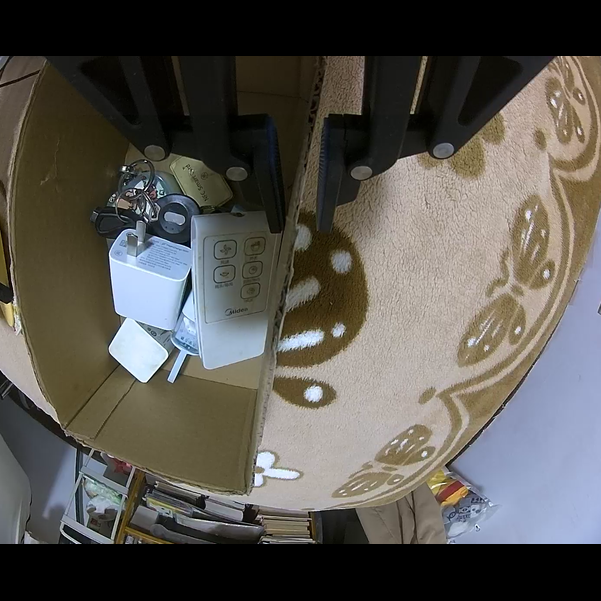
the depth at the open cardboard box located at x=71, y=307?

13.2 centimeters, roughly.

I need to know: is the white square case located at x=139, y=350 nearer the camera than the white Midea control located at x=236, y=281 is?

Nope

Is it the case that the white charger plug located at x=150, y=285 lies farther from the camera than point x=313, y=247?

Nope

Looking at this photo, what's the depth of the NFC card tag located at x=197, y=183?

That's 16.2 centimeters.

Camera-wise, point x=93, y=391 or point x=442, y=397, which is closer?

Point x=93, y=391, I think.

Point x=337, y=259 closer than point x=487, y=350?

Yep

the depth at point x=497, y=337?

23.5 centimeters or so.

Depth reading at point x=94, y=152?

Estimated at 11.6 centimeters.

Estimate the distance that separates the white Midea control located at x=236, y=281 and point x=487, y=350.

Roughly 26.8 centimeters in a straight line.

